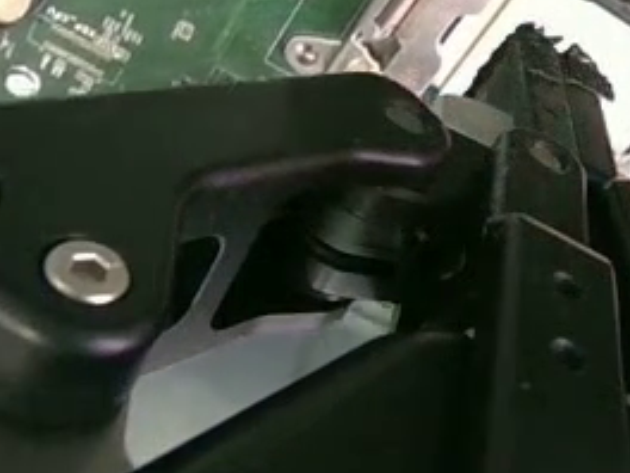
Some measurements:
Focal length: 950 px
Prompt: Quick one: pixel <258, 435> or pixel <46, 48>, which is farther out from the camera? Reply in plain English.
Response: Looks like pixel <46, 48>.

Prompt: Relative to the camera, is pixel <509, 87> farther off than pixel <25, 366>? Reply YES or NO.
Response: YES

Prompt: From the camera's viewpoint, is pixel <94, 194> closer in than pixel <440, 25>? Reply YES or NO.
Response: YES

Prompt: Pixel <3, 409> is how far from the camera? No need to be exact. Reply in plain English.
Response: That's 75 mm.

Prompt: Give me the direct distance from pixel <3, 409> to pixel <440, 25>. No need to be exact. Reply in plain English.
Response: roughly 141 mm

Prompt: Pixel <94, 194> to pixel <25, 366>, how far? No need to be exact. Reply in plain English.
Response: Around 16 mm.

